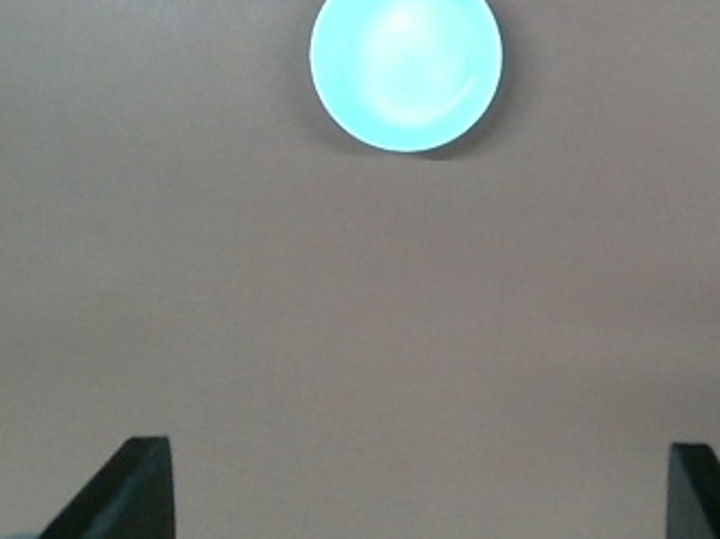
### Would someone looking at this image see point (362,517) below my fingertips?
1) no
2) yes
2) yes

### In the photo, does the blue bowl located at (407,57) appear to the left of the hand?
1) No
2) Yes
2) Yes

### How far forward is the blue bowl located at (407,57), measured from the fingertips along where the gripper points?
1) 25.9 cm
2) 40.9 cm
2) 40.9 cm

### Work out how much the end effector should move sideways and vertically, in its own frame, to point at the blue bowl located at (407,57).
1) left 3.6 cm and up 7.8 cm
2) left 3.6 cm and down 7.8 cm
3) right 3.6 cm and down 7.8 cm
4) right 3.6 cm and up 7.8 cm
1) left 3.6 cm and up 7.8 cm

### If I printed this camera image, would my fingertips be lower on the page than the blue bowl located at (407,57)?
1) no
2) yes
2) yes

